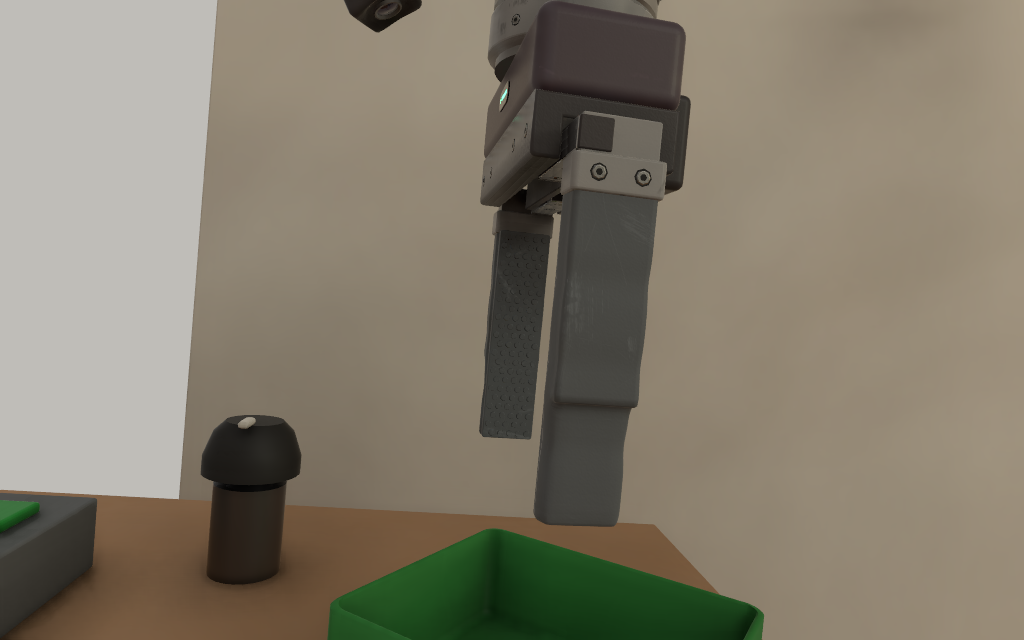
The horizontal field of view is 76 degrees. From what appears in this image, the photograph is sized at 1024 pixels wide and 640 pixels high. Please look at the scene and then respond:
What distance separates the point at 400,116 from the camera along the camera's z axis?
22.76 inches

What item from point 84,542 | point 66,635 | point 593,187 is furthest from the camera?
point 84,542

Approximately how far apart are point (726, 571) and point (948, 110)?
495mm

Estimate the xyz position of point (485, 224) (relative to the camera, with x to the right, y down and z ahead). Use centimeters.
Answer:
(-2.4, -8.6, 59.0)

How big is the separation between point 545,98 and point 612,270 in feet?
0.184

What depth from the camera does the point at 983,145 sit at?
2.104 feet

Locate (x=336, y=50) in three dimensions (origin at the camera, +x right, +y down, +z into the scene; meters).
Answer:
(-0.153, -0.234, 0.570)

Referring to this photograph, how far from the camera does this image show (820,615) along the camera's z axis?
64.1 cm

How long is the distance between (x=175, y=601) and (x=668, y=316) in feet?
1.466

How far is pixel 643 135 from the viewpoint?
186mm

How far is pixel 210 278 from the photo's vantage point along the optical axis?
56.6 cm

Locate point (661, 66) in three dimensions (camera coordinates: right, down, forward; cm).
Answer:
(4.6, -7.8, 20.1)

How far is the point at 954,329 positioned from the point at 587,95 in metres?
0.613

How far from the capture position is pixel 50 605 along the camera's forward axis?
324mm

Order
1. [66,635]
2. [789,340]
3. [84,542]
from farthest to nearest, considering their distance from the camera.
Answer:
[789,340]
[84,542]
[66,635]

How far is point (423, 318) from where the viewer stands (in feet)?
1.927

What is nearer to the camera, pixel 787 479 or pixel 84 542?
pixel 84 542

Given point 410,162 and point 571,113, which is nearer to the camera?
point 571,113

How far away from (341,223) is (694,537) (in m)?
0.438

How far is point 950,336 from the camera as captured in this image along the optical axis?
64.5 centimetres

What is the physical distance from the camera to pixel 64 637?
297 mm

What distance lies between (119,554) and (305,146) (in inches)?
13.64
